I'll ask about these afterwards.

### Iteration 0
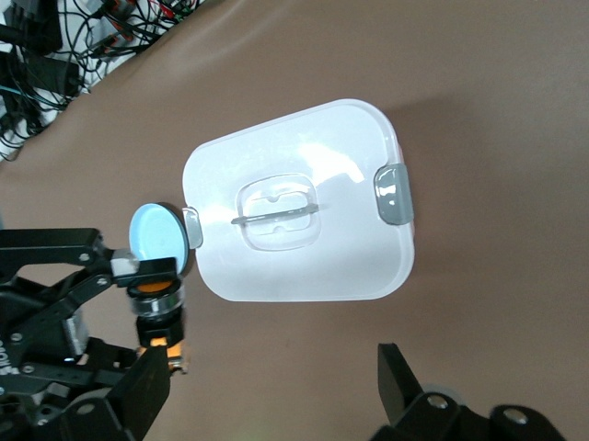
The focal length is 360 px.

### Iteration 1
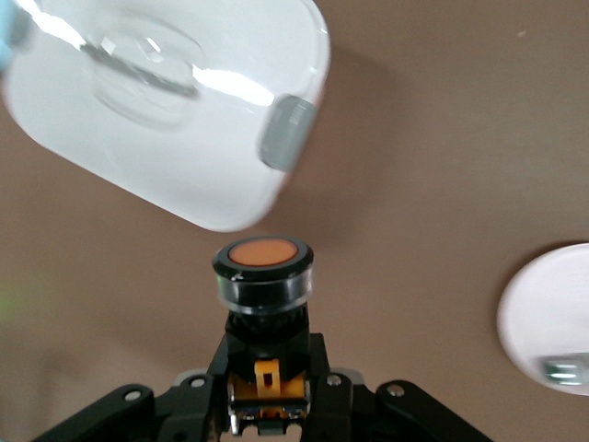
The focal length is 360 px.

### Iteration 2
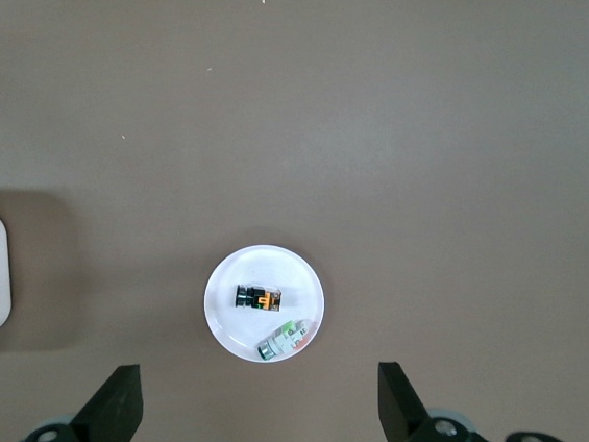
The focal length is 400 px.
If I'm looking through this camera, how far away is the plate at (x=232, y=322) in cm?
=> 63.1
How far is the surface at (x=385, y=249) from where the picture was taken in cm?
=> 63.0
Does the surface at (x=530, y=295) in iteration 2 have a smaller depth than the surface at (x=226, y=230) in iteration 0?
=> no
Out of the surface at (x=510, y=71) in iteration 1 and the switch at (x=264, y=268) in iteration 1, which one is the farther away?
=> surface at (x=510, y=71) in iteration 1
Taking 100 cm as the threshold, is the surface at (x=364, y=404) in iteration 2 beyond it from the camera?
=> no
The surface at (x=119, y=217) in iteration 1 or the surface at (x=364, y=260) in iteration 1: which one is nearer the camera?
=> surface at (x=364, y=260) in iteration 1
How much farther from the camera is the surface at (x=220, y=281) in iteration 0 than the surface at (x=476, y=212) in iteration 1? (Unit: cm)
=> 9.3
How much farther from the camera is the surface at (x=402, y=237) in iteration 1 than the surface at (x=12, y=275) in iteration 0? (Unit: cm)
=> 16.2
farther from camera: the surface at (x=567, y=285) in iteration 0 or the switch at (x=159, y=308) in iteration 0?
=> surface at (x=567, y=285) in iteration 0
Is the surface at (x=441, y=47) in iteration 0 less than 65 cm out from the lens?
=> yes
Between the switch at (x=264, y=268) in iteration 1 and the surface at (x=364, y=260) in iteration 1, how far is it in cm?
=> 37.8
